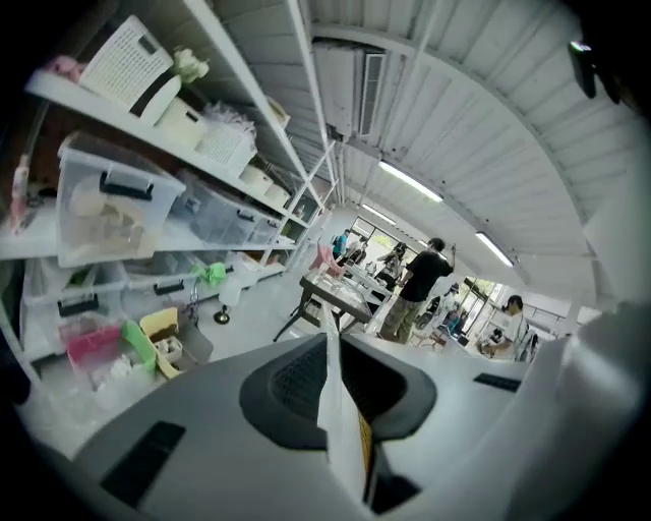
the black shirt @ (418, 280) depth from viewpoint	1798 mm
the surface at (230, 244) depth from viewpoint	959 mm
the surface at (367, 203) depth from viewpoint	4675 mm
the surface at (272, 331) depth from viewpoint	1301 mm
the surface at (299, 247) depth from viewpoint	2863 mm
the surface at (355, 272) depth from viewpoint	2289 mm
